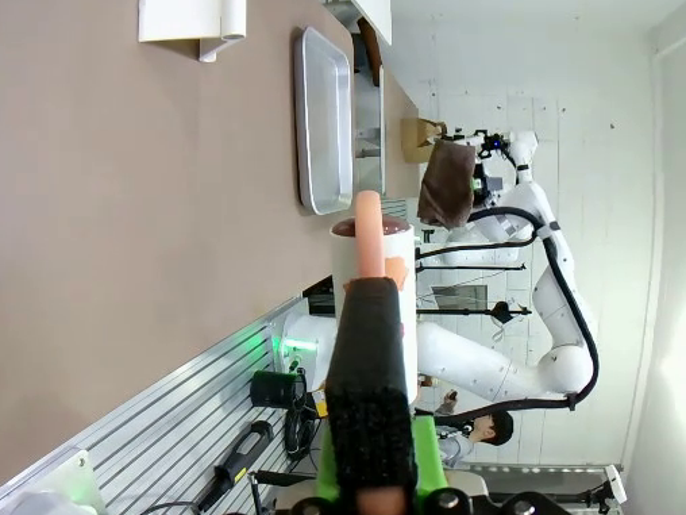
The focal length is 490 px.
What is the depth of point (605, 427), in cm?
413.0
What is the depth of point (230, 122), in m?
0.587
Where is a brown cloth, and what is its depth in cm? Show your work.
Position in the image: (446, 187)
Edges: (441, 225), (455, 143)
Size in pixels = sqrt((455 - 441)^2 + (225 - 143)^2) = 83 px
Actual size ≈ 15.2 cm
Depth = focal length * actual size / size in pixels = 490 * 15.2 / 83 = 89.7 cm
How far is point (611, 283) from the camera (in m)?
3.703
